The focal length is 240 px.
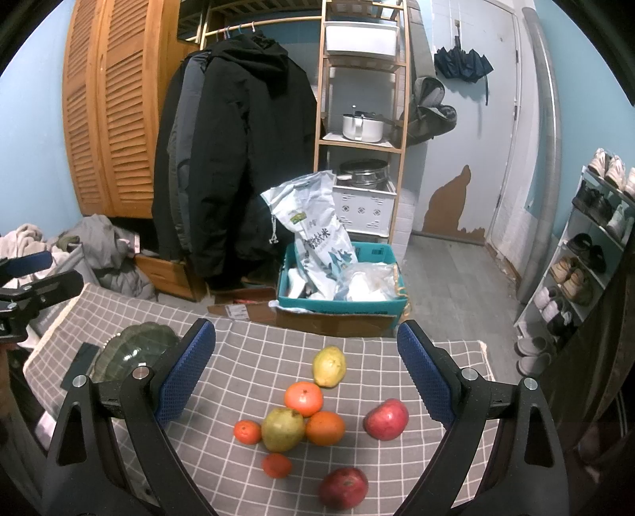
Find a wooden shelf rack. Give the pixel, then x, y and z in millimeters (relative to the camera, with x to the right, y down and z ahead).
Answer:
(361, 99), at (232, -668, 870)

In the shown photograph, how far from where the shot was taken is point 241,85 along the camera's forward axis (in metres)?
0.541

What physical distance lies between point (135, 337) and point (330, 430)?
451 millimetres

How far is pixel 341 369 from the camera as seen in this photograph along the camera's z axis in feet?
1.284

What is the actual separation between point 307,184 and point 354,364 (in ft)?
1.536

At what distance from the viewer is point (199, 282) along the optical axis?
102.8 cm

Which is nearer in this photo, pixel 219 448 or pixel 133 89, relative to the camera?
pixel 219 448

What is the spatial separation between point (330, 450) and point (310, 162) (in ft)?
2.687

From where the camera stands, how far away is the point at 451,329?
95.0cm

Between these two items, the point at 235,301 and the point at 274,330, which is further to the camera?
the point at 235,301

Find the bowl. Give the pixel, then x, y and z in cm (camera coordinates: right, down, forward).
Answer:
(137, 349), at (-38.2, 20.9, 42.5)

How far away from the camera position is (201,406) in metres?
0.338

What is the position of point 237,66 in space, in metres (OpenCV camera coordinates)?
(-0.199, -0.542, 0.519)

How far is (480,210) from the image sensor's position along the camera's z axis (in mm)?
1457

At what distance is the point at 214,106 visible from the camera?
540 millimetres

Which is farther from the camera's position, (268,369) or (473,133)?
(473,133)

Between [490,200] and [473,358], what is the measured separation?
60.18 inches

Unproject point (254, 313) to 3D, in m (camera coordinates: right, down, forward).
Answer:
(-0.193, 0.207, 0.863)

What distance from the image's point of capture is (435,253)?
4.833 feet

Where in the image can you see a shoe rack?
[587, 246]
